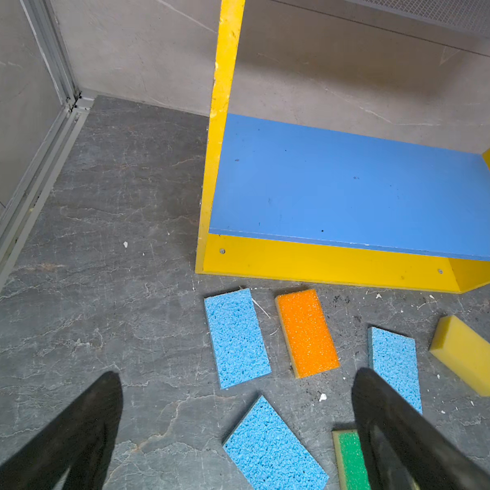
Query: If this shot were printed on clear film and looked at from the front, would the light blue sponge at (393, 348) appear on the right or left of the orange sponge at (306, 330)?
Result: right
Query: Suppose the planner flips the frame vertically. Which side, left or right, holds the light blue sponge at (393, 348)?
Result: right
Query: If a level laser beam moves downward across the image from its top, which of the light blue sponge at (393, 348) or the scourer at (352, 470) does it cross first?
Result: the light blue sponge
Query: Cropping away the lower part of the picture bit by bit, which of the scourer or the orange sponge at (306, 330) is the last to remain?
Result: the orange sponge
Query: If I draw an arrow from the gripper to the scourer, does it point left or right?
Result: right
